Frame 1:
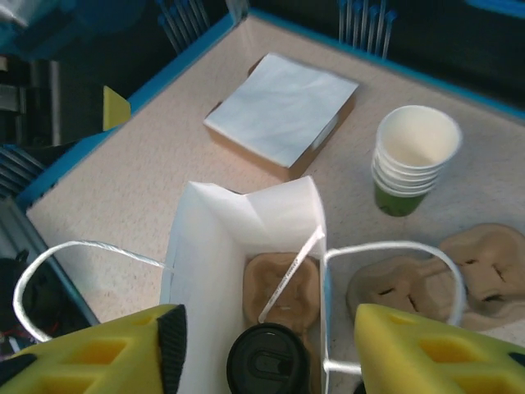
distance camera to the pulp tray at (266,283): 18.8in
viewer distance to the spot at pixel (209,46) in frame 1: 32.0in
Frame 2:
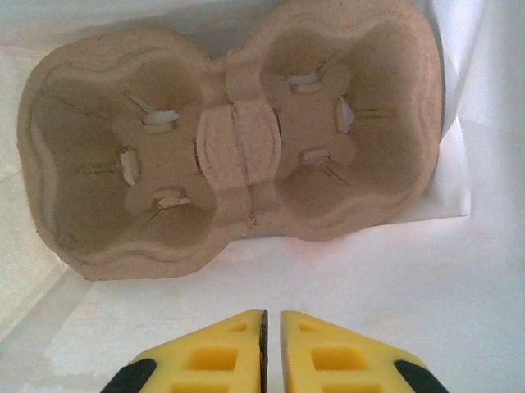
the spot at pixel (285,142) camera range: 7.8in
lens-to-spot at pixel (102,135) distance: 7.4in
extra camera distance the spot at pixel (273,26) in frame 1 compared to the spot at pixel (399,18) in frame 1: 7.9in
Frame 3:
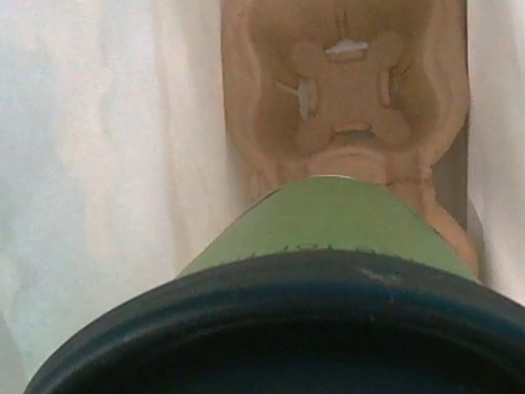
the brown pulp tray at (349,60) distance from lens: 11.6in
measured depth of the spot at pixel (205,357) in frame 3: 2.5in
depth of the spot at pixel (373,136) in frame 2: 7.6in
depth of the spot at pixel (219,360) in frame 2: 2.8in
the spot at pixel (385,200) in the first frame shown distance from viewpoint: 17.9in
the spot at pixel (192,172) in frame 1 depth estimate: 24.8in
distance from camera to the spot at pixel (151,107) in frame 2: 7.2in
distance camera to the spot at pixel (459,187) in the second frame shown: 8.1in
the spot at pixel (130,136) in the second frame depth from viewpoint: 7.5in
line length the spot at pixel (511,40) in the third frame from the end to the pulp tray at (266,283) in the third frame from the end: 20.8in
